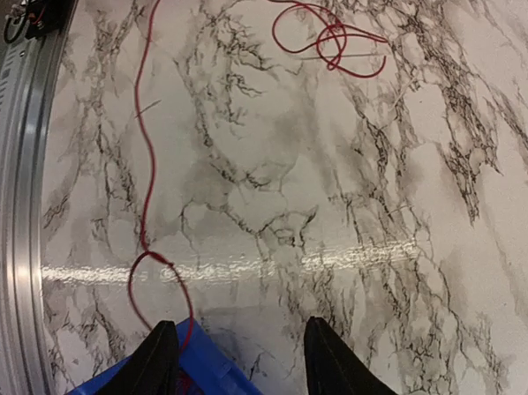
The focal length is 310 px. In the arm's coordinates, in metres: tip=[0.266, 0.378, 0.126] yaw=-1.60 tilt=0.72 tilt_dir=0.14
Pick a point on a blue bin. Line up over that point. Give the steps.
Blue bin: at (215, 373)
Going straight down, the gripper lands at: (264, 295)
Error right in the picture ≈ -0.024 m
Error up in the picture ≈ -0.042 m
Picture right, in the arm's axes = (cos(yaw), sin(yaw)) = (cos(-1.60), sin(-1.60)) = (-0.029, -1.000)
Picture up, in the arm's axes = (-sin(yaw), cos(yaw)) = (1.000, -0.029)
Move = error right × picture right + error up × picture up = -0.024 × (-0.029, -1.000) + (-0.042) × (1.000, -0.029) = (-0.041, 0.025) m
Goal = tip + move = (0.266, 0.378) + (-0.041, 0.025) = (0.225, 0.403) m
Length of the move = √((-0.041)² + 0.025²) = 0.048 m
Lined up before the move (within 0.02 m)? 0.048 ≥ 0.02, so no
